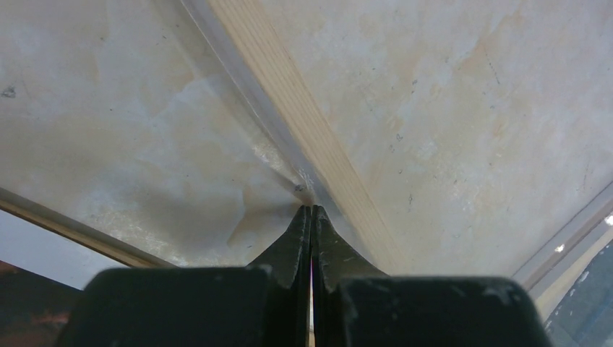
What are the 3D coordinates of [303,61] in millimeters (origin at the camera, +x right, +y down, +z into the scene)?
(-4, -47, 131)

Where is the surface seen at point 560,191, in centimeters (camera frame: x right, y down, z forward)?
(18.9, 1.3, 23.4)

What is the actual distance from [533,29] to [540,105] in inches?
1.91

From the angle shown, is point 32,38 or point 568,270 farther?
point 568,270

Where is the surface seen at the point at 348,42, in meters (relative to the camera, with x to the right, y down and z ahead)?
(0.016, -0.057, 0.136)

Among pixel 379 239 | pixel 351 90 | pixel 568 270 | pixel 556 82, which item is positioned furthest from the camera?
pixel 568 270

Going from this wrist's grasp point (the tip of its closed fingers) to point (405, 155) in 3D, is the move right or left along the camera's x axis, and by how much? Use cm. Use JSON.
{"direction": "right", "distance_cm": 5.0}

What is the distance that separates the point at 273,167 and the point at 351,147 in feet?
0.132

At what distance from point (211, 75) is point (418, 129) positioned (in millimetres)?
106

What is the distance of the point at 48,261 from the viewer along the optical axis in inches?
4.36

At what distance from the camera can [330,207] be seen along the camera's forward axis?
15.2cm

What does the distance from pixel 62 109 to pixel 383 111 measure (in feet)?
0.425

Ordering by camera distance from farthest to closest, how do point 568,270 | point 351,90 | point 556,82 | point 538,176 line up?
point 568,270 > point 538,176 > point 556,82 > point 351,90

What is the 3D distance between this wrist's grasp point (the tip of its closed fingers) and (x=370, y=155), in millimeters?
42

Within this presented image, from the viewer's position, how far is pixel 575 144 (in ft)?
0.735

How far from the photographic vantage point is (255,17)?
0.113m

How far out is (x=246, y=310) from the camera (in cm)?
3.1

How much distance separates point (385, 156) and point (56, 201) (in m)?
0.141

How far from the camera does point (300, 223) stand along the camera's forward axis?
12.0 centimetres

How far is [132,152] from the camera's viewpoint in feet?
0.381

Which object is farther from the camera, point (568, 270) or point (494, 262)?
point (568, 270)

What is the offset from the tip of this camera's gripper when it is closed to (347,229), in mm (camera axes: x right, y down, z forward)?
(18, 9, 10)

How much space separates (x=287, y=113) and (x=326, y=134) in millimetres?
22

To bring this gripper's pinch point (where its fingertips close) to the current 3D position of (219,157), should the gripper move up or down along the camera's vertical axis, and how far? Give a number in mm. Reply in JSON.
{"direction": "up", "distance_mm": 26}

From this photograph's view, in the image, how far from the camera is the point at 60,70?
0.332 ft

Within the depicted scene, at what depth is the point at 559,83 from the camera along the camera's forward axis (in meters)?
0.198

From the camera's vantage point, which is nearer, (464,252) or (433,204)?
(433,204)
